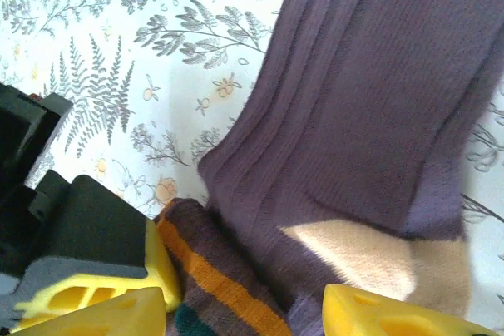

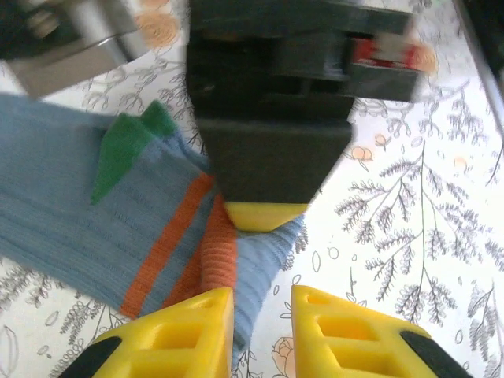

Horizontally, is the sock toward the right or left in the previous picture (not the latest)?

Right.

